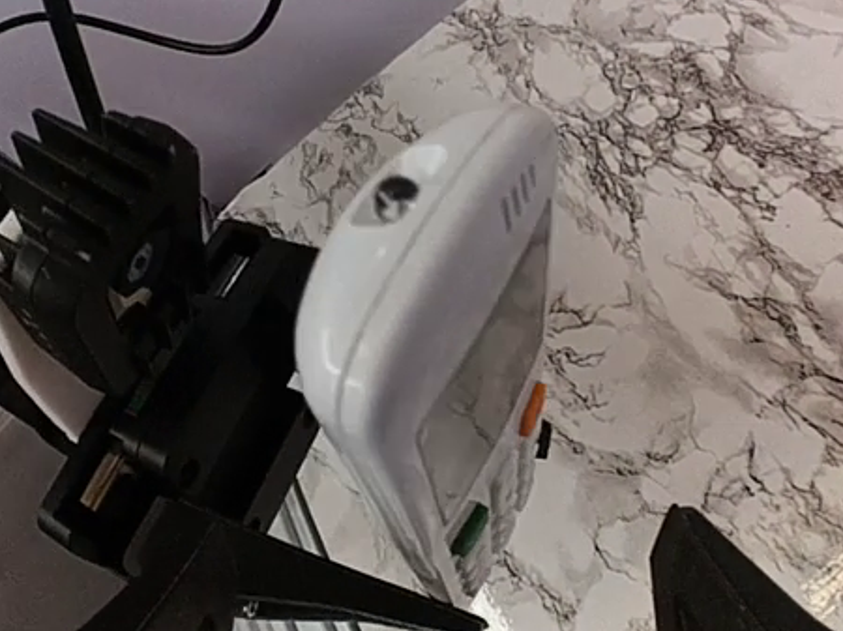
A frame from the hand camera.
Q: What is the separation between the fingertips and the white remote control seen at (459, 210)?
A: 5.7 centimetres
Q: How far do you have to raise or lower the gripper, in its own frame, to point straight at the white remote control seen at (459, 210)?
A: up by 5.6 centimetres
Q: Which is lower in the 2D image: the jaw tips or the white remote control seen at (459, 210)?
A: the jaw tips
